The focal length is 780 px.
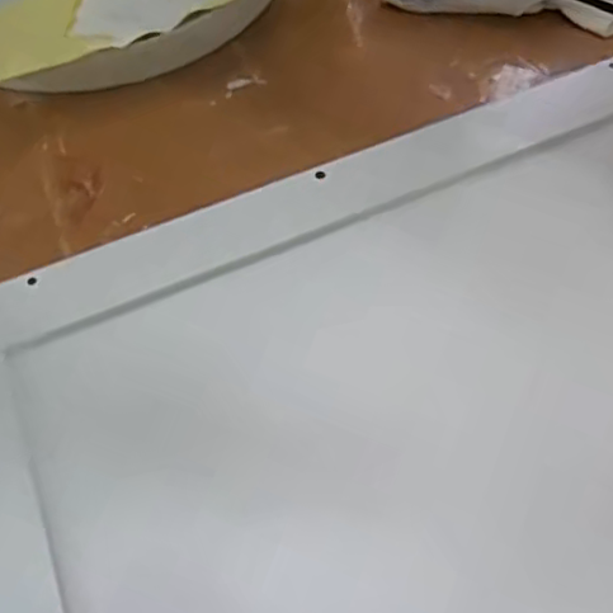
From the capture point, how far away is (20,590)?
0.312 metres

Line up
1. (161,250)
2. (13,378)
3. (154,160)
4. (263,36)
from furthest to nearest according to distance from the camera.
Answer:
(263,36) → (154,160) → (161,250) → (13,378)

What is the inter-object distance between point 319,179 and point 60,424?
180mm

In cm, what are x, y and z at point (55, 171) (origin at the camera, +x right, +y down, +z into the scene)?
(-15.7, -8.5, 48.4)

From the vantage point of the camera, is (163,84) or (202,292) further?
(163,84)

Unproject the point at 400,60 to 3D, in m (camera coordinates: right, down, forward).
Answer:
(0.063, -0.167, 0.517)

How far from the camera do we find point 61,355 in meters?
0.372

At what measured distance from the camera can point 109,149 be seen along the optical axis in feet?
1.611

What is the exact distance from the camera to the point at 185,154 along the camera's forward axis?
19.30 inches

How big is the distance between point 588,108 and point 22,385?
0.337 m

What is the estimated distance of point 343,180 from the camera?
0.418 meters

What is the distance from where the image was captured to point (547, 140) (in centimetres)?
43.2

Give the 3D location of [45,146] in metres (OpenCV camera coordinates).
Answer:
(-0.168, -0.104, 0.497)

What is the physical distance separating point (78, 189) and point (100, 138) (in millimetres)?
41

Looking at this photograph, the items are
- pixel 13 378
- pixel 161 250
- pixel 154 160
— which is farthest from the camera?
pixel 154 160

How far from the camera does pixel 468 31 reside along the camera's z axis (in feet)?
1.733

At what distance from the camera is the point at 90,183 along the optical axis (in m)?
0.479

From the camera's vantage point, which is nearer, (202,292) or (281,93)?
(202,292)

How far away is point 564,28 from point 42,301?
0.399 metres

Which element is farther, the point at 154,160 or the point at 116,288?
the point at 154,160

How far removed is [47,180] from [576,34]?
375mm

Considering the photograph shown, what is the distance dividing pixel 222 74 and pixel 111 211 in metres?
0.132

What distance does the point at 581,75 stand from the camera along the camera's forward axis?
45.3 cm
